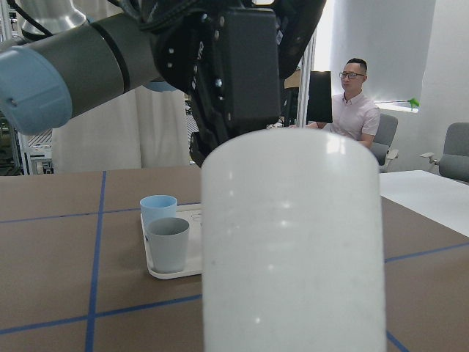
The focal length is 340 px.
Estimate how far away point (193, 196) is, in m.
0.99
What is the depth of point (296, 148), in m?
0.15
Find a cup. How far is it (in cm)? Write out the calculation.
Location: (166, 232)
Edges: (167, 218), (167, 273)
Span in pixels = 273 - 218 = 55 px
True span ~ 10.0 cm
Distance = focal length * true span / span in pixels = 340 * 10.0 / 55 = 61.8 cm
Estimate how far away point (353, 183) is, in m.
0.15
